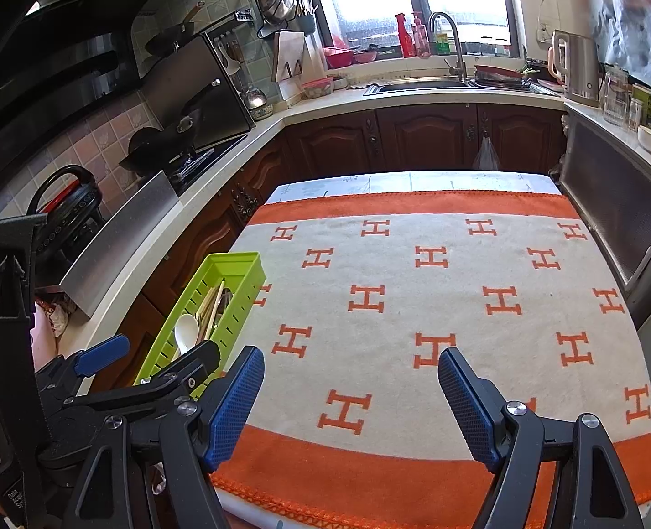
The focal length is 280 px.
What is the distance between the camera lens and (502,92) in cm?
69.8

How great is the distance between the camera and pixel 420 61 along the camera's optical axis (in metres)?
1.094

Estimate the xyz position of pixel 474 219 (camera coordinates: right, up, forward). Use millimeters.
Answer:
(245, 78, 413)

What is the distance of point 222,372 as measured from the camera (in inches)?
13.25

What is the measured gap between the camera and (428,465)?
19.3cm

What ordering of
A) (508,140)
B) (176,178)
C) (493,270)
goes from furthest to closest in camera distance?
(508,140), (176,178), (493,270)

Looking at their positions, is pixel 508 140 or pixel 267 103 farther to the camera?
pixel 267 103

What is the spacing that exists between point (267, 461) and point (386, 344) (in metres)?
0.190

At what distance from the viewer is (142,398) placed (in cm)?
9.4

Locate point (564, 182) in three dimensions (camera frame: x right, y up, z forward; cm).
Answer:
(89.6, 33.6, 74.4)

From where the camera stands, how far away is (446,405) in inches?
9.12

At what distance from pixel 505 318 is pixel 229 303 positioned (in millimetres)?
350

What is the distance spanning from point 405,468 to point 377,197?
0.465 m

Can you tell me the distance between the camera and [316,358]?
1.040ft

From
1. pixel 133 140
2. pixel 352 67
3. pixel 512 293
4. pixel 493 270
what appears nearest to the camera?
pixel 512 293

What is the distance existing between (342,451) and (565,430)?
228 millimetres

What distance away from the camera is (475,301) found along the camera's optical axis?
30.7 cm

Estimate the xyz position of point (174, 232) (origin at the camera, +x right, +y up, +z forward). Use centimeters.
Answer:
(-31.8, 7.0, 52.7)

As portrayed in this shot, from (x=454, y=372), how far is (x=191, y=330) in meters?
0.382

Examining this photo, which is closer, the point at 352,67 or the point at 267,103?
the point at 267,103

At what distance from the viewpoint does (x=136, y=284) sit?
43.0 centimetres

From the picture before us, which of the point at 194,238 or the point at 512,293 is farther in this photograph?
the point at 194,238

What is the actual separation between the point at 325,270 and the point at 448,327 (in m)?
0.201
